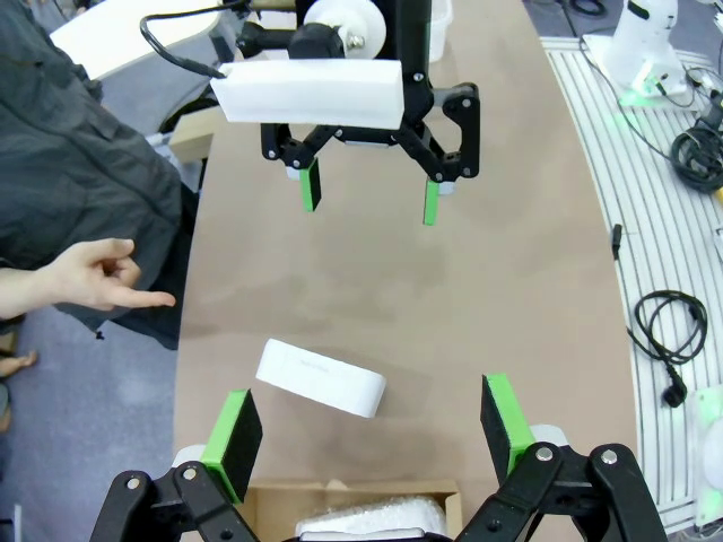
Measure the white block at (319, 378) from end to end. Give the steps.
Physical size ≈ 13.6 cm
Opposite edges: (261, 359), (380, 398)
Size in the image = √((380 − 261)² + (398 − 359)²) = 125 px
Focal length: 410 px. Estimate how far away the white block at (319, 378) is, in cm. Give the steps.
Depth = focal length × physical size / size in the image = 410 × 13.6 / 125 = 44.6 cm
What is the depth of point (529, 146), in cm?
55.1
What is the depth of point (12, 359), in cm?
161.7
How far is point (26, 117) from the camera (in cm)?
40.5
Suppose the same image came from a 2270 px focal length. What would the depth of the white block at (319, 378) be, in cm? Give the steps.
Depth = focal length × physical size / size in the image = 2270 × 13.6 / 125 = 247.0 cm
